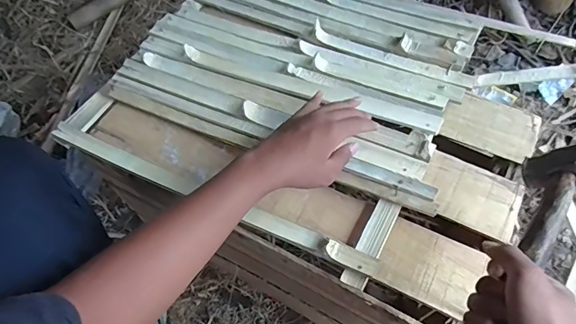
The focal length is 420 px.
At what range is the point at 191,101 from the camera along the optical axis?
0.65 m

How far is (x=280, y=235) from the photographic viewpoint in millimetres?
515

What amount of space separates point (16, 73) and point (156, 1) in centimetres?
39.9

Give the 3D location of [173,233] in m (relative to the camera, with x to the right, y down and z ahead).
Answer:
(-0.113, 0.071, 0.409)

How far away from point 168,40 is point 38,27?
0.62 metres

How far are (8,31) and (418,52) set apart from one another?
3.447 feet

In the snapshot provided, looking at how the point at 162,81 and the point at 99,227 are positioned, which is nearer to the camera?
the point at 99,227

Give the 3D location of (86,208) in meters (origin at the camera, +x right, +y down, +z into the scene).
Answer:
(-0.225, 0.053, 0.463)

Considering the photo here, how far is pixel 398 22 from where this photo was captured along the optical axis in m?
0.70

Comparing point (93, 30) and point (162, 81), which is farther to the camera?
point (93, 30)

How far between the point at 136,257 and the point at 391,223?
304 millimetres

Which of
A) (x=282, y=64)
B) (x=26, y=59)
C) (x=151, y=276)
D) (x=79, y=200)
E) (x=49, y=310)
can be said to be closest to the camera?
(x=49, y=310)

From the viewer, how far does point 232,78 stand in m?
0.66

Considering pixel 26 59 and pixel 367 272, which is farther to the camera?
pixel 26 59

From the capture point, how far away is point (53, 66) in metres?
1.04

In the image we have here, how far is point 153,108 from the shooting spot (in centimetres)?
63.2

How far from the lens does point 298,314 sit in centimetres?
81.2

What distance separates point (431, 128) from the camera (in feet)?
1.90

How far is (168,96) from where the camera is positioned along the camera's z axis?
0.65m

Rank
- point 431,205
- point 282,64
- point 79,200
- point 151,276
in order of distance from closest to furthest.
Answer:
point 151,276
point 79,200
point 431,205
point 282,64

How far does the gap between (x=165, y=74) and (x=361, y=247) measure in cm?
40.7

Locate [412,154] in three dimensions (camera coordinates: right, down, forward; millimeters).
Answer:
(167, -9, 562)

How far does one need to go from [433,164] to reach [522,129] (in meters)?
0.14
